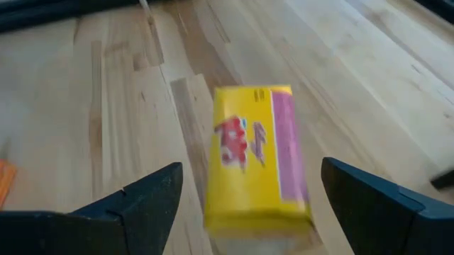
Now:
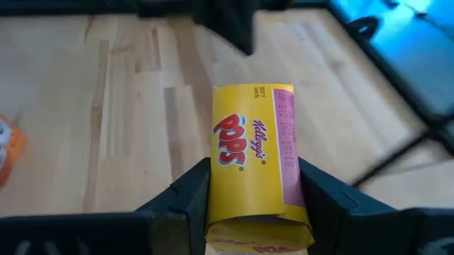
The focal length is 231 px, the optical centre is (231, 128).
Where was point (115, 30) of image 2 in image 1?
[106, 28]
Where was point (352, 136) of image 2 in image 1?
[424, 101]
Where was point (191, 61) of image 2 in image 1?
[198, 46]
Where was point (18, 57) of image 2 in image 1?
[3, 77]
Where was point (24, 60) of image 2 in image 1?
[10, 79]
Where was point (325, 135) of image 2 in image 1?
[387, 106]
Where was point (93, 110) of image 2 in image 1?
[90, 123]
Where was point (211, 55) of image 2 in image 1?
[220, 34]
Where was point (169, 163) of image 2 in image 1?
[190, 174]
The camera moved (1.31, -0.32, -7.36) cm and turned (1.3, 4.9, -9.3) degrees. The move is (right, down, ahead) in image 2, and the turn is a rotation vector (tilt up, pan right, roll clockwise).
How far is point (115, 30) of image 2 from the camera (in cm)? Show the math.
Match in image 1: (106, 28)
Lens distortion: small
Without the rotation = (106, 28) rotated by (-1.3, -4.9, 9.3) degrees = (99, 8)
Shift in y = 8 - 30 = -22 px
Pixels from centre = 8 - 128 = -120 px
Depth = (focal length × move down - pixels from centre × move ahead) / shift = (231 × (-0.32) - (-120) × (-7.36)) / (-22) = (-73.92 - 883.2) / (-22) = -957.12 / (-22) = 43.5 cm
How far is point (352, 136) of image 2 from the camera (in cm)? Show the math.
Match in image 1: (424, 101)
Lens distortion: small
Without the rotation = (424, 101) rotated by (-1.3, -4.9, 9.3) degrees = (394, 136)
Shift in x = 394 - 352 = 42 px
Pixels from centre = 394 - 231 = 163 px
Depth = (focal length × move right - pixels from centre × move ahead) / shift = (231 × 1.31 - 163 × (-7.36)) / 42 = (302.61 - (-1199.68)) / 42 = 1502.29 / 42 = 35.8 cm
